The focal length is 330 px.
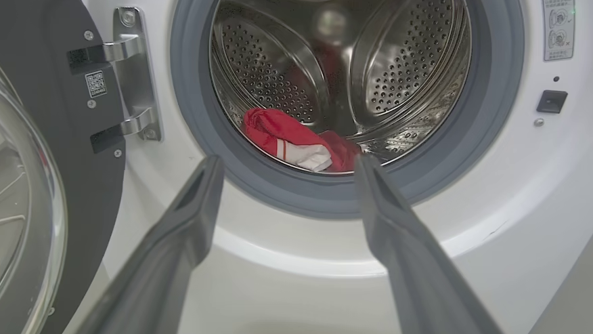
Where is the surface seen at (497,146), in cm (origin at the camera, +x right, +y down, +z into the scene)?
(21.3, -2.2, 35.4)

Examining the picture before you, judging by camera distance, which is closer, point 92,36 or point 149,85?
point 92,36

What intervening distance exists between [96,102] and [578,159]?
1.524ft

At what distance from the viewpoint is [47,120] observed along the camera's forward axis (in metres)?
0.255

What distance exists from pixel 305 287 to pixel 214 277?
0.415ft

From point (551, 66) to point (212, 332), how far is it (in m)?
0.572

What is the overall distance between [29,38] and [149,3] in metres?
0.114

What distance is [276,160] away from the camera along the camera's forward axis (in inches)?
19.30

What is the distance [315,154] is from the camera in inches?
20.11

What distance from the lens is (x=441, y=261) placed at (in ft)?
0.223

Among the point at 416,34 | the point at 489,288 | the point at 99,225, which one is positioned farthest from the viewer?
the point at 416,34

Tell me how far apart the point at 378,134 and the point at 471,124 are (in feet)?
1.378

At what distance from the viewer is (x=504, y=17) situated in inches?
11.12

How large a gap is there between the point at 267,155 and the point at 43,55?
29.5 centimetres

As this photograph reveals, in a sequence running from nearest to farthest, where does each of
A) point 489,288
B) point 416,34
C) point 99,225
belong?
point 99,225 < point 489,288 < point 416,34

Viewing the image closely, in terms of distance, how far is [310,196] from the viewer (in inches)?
16.43

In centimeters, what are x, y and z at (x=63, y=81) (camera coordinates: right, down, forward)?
(-18.6, -6.8, 25.9)

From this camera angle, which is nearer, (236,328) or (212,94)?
(212,94)

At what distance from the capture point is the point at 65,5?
0.244 m

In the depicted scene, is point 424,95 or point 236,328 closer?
point 236,328

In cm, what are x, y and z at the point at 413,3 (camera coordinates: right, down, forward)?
(23.1, -32.4, 64.2)

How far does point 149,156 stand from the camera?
39.7 centimetres

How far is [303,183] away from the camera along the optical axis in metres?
0.448
